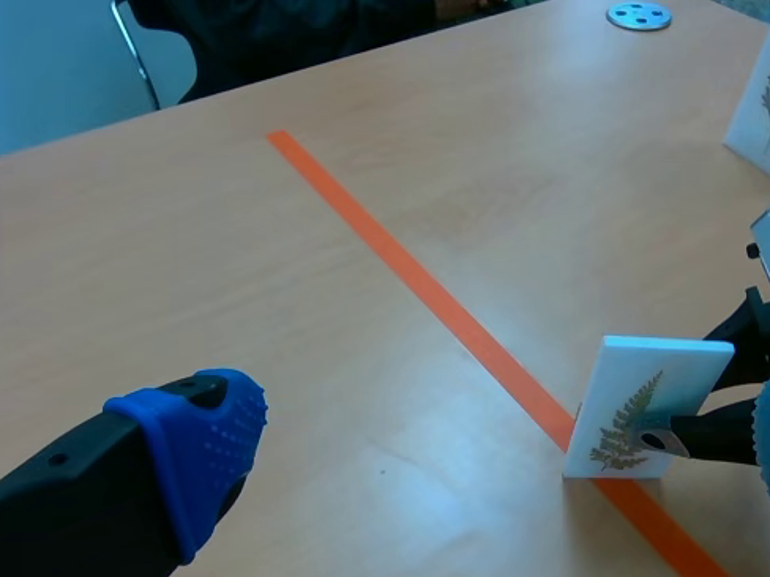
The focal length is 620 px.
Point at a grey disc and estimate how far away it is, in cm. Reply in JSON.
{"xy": [636, 16], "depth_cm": 68.8}
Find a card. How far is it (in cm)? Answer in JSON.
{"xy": [642, 375], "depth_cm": 27.3}
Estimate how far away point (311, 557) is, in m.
0.306
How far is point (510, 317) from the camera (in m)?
0.406
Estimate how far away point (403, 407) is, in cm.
36.1
